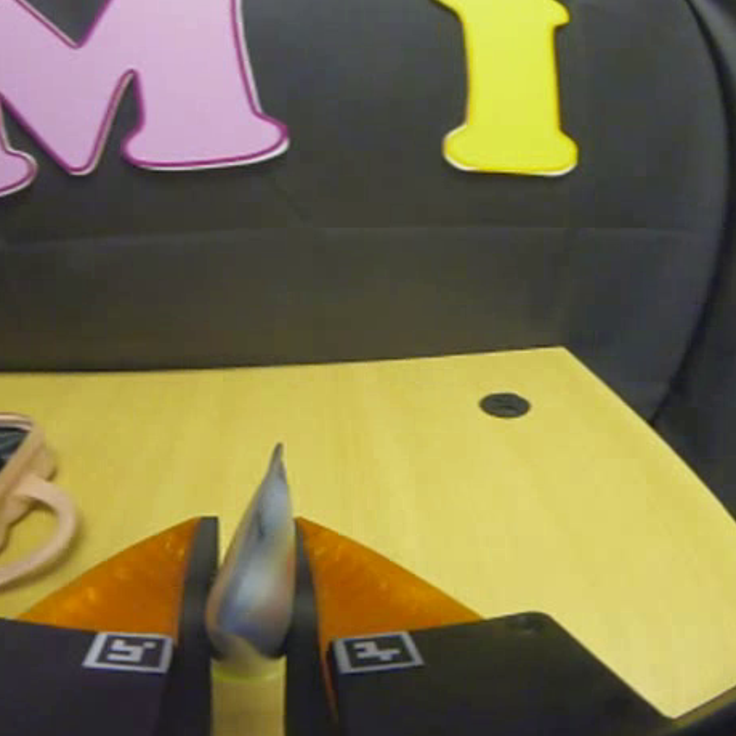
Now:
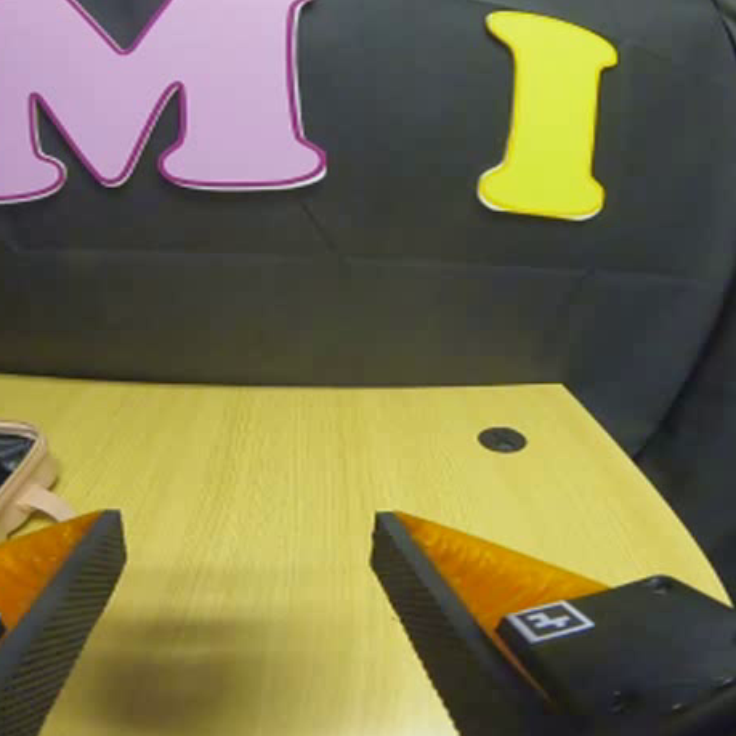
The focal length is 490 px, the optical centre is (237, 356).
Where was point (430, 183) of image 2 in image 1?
[395, 148]
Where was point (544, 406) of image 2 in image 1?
[546, 369]
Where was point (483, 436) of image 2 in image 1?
[484, 403]
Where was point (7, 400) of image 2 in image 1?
[7, 396]
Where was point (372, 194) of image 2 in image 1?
[338, 163]
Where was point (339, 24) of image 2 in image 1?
[282, 2]
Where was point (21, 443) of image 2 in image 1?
[17, 434]
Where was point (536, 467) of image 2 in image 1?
[543, 431]
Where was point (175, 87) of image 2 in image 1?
[130, 75]
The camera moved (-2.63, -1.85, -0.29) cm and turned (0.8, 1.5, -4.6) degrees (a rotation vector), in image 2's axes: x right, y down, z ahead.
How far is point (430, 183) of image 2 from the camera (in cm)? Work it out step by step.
In image 1: (395, 148)
Lens distortion: too large to triangulate
Estimated depth ≈ 40.8 cm
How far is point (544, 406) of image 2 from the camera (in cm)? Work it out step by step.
In image 1: (546, 369)
Lens distortion: too large to triangulate
Estimated depth ≈ 52.4 cm
